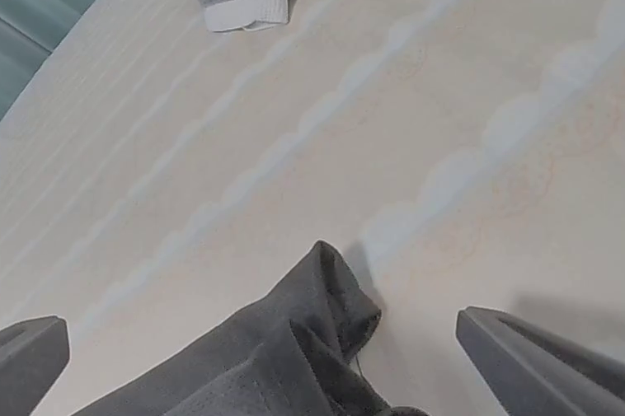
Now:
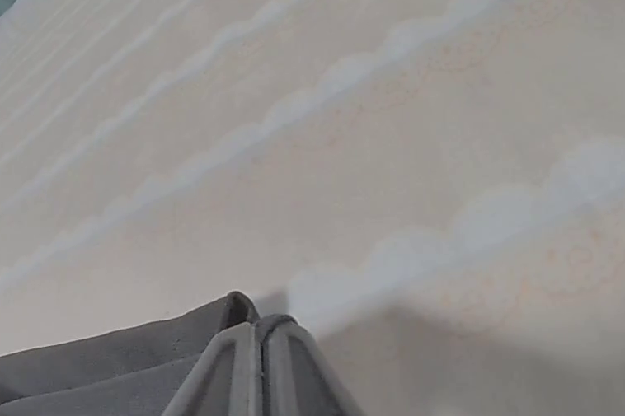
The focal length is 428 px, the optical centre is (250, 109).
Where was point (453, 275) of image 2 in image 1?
[494, 173]
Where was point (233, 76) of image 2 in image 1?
[259, 104]
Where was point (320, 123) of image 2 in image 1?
[349, 112]
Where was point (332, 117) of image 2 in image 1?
[359, 104]
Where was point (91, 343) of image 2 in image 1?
[173, 360]
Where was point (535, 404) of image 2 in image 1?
[596, 235]
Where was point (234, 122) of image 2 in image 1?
[271, 137]
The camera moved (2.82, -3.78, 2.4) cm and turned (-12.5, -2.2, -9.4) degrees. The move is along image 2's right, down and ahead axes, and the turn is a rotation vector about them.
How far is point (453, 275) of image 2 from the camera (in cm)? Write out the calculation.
Same point in image 1: (494, 173)
Lens distortion: too large to triangulate
Depth ≈ 10.3 cm
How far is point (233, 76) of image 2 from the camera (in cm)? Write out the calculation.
Same point in image 1: (259, 104)
Lens distortion: small
Corrected for the turn = (259, 104) rotated by (12.5, 2.2, 9.4) degrees = (284, 12)
Parallax in y = 12 - 76 = -64 px
Pixels from centre = 12 - 109 = -97 px
Depth = (focal length × move down - pixels from centre × move ahead) / parallax = (428 × (-3.78) - (-97) × 2.4) / (-64) = (-1617.84 - (-232.8)) / (-64) = -1385.04 / (-64) = 21.6 cm
